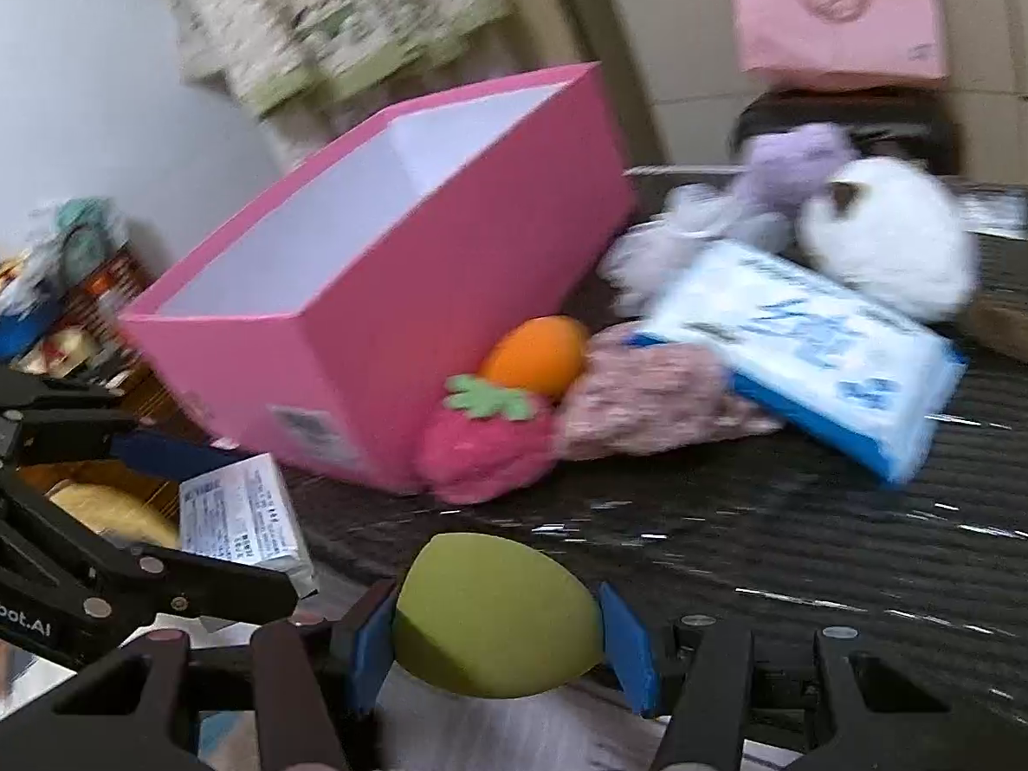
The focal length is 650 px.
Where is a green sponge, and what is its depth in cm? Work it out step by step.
Location: (495, 618)
Edges: (491, 698), (509, 540)
Size in pixels = √((509 - 491)² + (698 - 540)²) = 159 px
Real size ≈ 3.5 cm
Distance = focal length · real size / size in pixels = 650 · 3.5 / 159 = 14.3 cm
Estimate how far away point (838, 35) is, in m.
0.675
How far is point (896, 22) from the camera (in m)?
0.611
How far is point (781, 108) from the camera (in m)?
0.798
